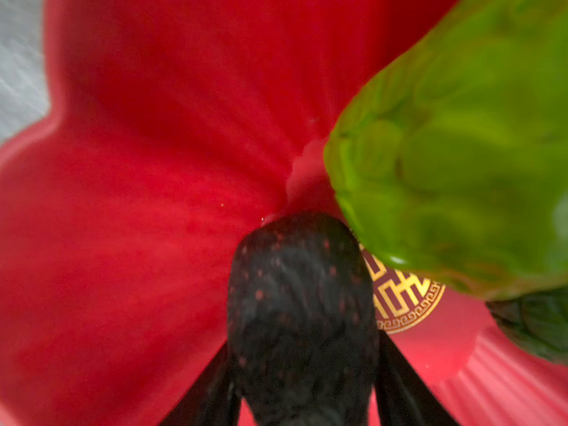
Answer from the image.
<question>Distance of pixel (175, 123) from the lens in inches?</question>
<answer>2.8 inches</answer>
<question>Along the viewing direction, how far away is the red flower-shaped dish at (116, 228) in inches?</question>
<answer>3.1 inches</answer>
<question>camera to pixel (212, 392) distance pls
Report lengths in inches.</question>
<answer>2.6 inches</answer>
